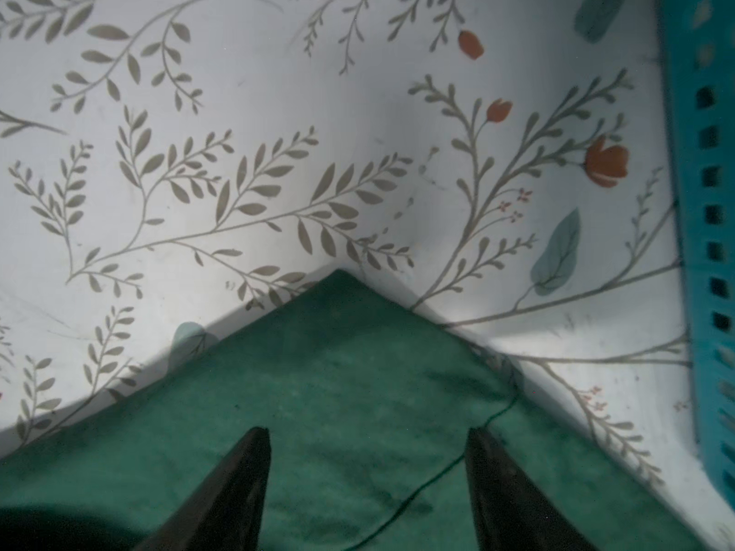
Point <569, 119> and point <580, 384>: distance? Answer in inches. Write numbers in words.
Four inches
Find the distance between point <84, 90> and point <573, 120>. Answer in inches. Write numbers in words.
Seven inches
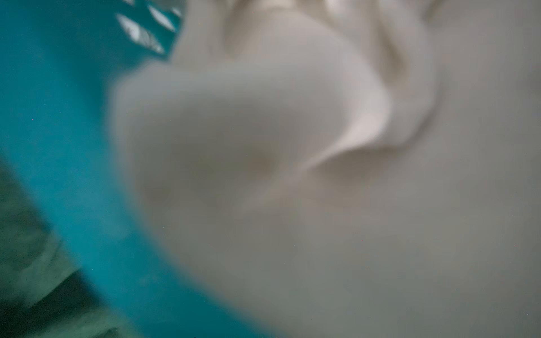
Point <257, 321> and point <289, 313>: distance? Answer in inches. Write numbers in words.
Two inches
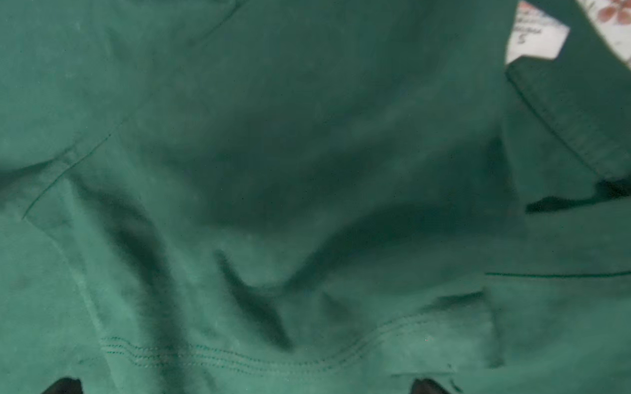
Point <342, 318> and point <271, 208>: distance? Answer in inches. Write numbers in words.
Two inches
